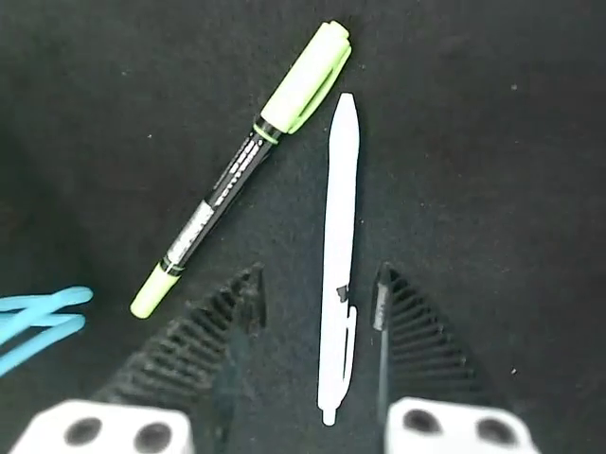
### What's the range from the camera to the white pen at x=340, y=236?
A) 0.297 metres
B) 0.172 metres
B) 0.172 metres

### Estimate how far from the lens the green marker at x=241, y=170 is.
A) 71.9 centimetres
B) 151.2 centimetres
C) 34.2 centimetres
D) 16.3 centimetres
D) 16.3 centimetres

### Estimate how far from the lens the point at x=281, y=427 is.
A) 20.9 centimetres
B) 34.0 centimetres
A) 20.9 centimetres

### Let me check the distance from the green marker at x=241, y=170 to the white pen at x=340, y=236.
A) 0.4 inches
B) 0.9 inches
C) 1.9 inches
C) 1.9 inches

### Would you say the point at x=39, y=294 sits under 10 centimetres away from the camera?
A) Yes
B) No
B) No

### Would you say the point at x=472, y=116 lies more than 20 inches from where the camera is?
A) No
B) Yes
A) No

